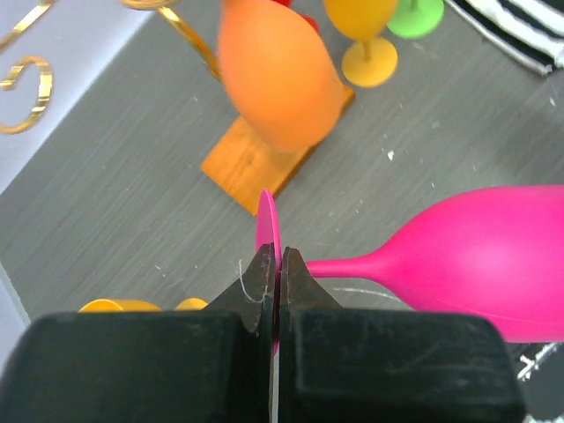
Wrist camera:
Is it the spot at pixel (512, 219) or the spot at pixel (515, 49) that's closer to the camera? Format: JSON
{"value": "spot at pixel (512, 219)"}

Is it the spot at pixel (59, 202) or the spot at pixel (230, 148) that's closer to the camera? Format: JSON
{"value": "spot at pixel (230, 148)"}

Is it the spot at pixel (293, 81) or the spot at pixel (523, 157) that's closer to the camera? Format: JSON
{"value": "spot at pixel (293, 81)"}

Please report the distance between the lens and the spot at pixel (309, 74). Use cm. Format: JSON
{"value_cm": 22.1}

Find the real distance, not the image one, between the spot at pixel (59, 202) and the spot at pixel (230, 148). Use cm. Format: JSON
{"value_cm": 35.3}

Tell me the distance between the spot at pixel (293, 81) and the spot at pixel (512, 219). Use cm. Format: JSON
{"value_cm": 14.5}

